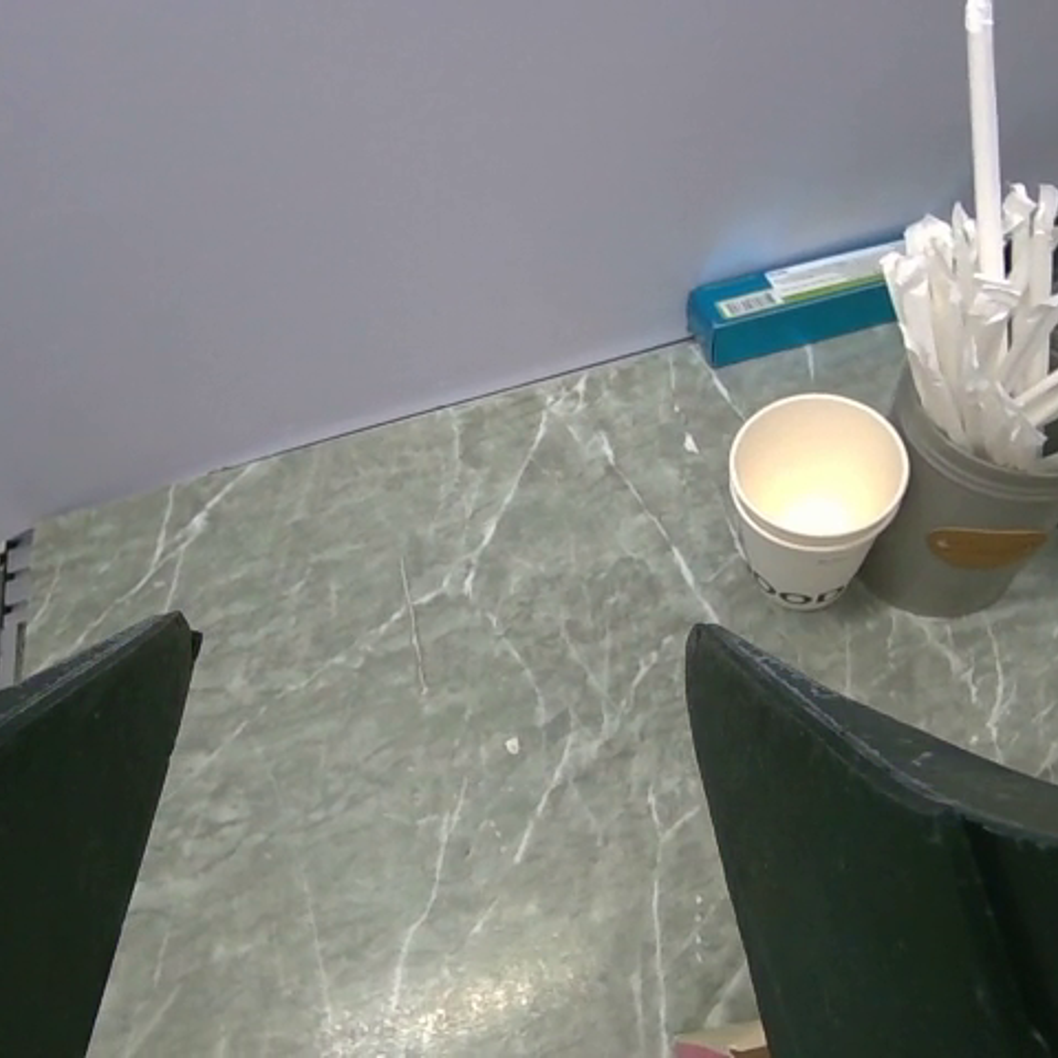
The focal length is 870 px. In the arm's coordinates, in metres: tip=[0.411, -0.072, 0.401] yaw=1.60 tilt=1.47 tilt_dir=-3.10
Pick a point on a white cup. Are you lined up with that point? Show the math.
White cup: at (816, 457)
Going straight down, the gripper lands at: (557, 957)
Offset right in the picture ≈ 0.157 m
Offset up in the picture ≈ 0.225 m
Picture right, in the arm's axes = (cos(yaw), sin(yaw)) = (cos(1.60), sin(1.60)) = (-0.029, 1.000)
Picture up, in the arm's axes = (-sin(yaw), cos(yaw)) = (-1.000, -0.029)
Move = offset right × picture right + offset up × picture up = 0.157 × (-0.029, 1.000) + 0.225 × (-1.000, -0.029) = (-0.230, 0.150) m
Target = tip + move = (0.411, -0.072) + (-0.230, 0.150) = (0.181, 0.078) m
Distance to move = √((-0.230)² + 0.150²) = 0.275 m
Lined up (within 0.02 m)? 0.275 ≥ 0.02, so no
